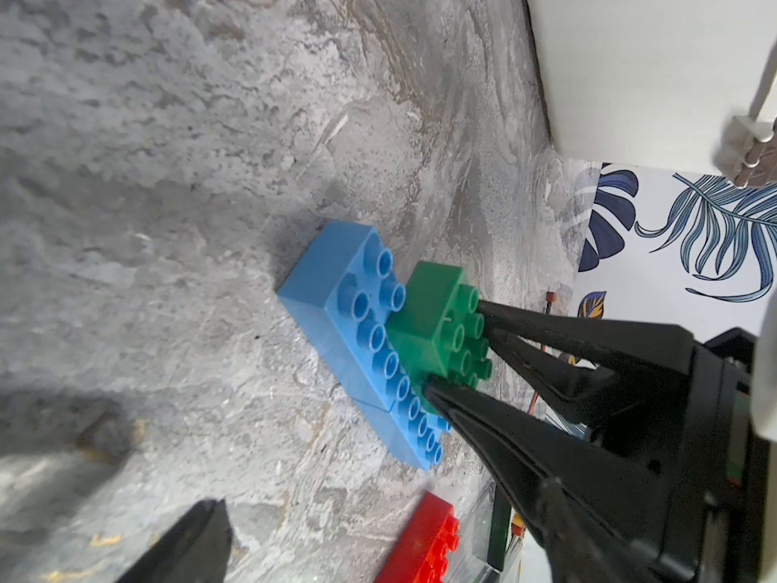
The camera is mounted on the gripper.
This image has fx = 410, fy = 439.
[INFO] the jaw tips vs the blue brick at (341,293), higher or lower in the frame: lower
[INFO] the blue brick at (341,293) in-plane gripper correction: left: 1 cm and up: 3 cm
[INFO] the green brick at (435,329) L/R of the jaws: right
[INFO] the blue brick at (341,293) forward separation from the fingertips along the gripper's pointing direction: 5 cm
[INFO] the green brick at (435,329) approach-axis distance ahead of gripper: 6 cm
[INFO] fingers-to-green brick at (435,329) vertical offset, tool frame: up: 1 cm
